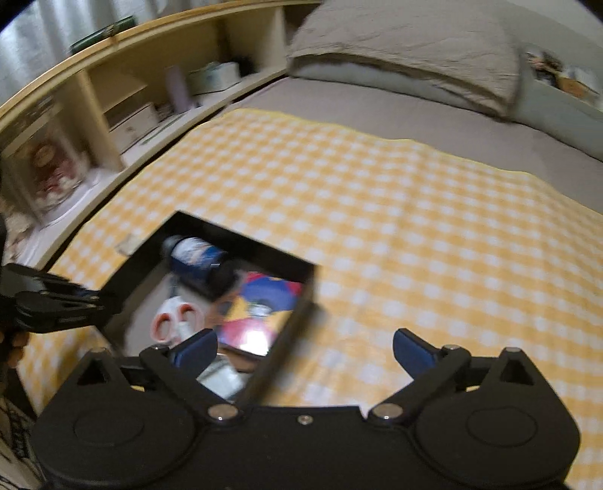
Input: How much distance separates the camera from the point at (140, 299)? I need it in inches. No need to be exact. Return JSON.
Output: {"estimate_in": 12}
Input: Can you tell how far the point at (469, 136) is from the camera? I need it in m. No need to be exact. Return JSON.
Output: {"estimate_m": 0.55}
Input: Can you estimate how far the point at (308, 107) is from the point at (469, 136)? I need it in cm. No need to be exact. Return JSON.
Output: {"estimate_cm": 42}
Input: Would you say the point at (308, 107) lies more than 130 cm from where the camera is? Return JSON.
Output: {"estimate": false}
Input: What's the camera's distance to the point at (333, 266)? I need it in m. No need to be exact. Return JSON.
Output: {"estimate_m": 0.35}
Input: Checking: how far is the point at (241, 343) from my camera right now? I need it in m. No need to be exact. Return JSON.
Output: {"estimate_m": 0.26}
